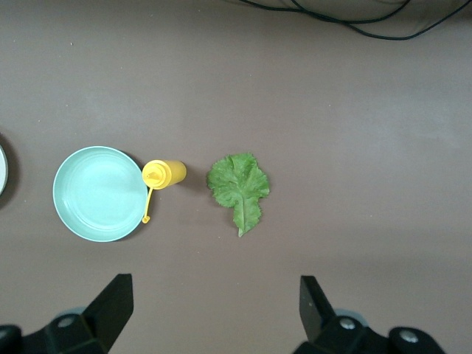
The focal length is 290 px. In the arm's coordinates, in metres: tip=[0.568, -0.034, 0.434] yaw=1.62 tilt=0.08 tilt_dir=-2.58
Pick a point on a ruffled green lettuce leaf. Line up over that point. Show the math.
Ruffled green lettuce leaf: pixel (237, 188)
Going straight down, the gripper lands at: (238, 197)
Gap right in the picture ≈ -0.002 m
Gap up in the picture ≈ 0.019 m
Picture right, in the arm's axes = (cos(yaw), sin(yaw)) = (cos(1.62), sin(1.62)) = (-0.049, 0.999)
Picture up, in the arm's axes = (-sin(yaw), cos(yaw)) = (-0.999, -0.049)
Move = gap right * picture right + gap up * picture up = -0.002 * (-0.049, 0.999) + 0.019 * (-0.999, -0.049) = (-0.019, -0.003) m
Goal = tip + move = (0.568, -0.034) + (-0.019, -0.003) = (0.549, -0.037) m
Length of the move = sqrt((-0.019)^2 + (-0.003)^2) = 0.019 m
Already lined up (within 0.02 m)? 0.019 < 0.02, so yes
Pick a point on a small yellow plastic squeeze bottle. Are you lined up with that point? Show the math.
Small yellow plastic squeeze bottle: pixel (164, 175)
Going straight down, the gripper lands at: (238, 197)
Gap right in the picture ≈ -0.113 m
Gap up in the picture ≈ 0.053 m
Picture right, in the arm's axes = (cos(yaw), sin(yaw)) = (cos(1.62), sin(1.62)) = (-0.049, 0.999)
Picture up, in the arm's axes = (-sin(yaw), cos(yaw)) = (-0.999, -0.049)
Move = gap right * picture right + gap up * picture up = -0.113 * (-0.049, 0.999) + 0.053 * (-0.999, -0.049) = (-0.047, -0.115) m
Goal = tip + move = (0.568, -0.034) + (-0.047, -0.115) = (0.521, -0.149) m
Length of the move = sqrt((-0.047)^2 + (-0.115)^2) = 0.124 m
Lined up (within 0.02 m)? 0.124 >= 0.02, so no
